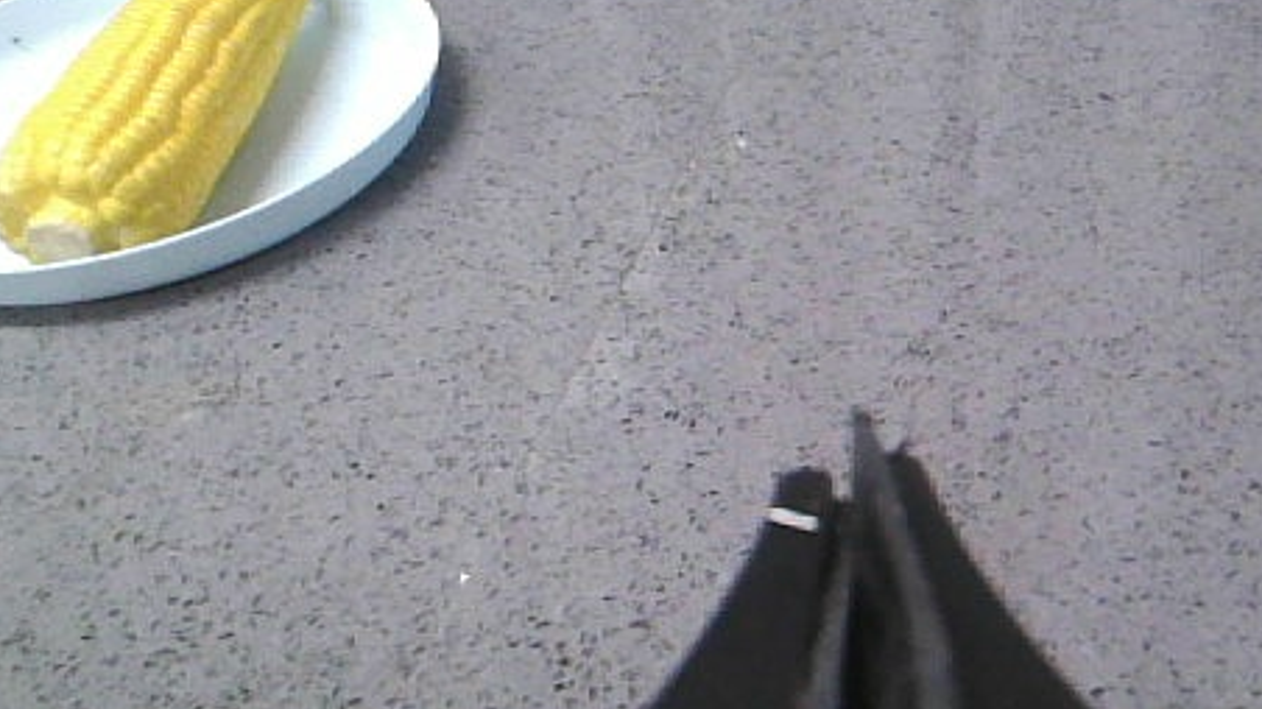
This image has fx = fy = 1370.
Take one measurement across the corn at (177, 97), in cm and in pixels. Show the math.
True size ≈ 5.3 cm
Edge pixels: (102, 32), (237, 149)
Apparent size = √((237 - 102)² + (149 - 32)²) = 179 px
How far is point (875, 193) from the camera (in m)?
0.403
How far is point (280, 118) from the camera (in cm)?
44.5
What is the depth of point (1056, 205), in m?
0.396
